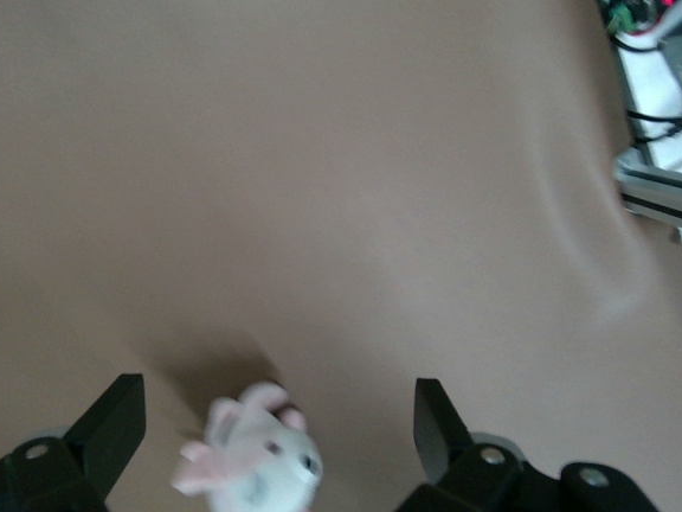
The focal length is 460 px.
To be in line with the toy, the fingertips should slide 4.2 centimeters left.
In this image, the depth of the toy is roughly 45.1 centimeters.
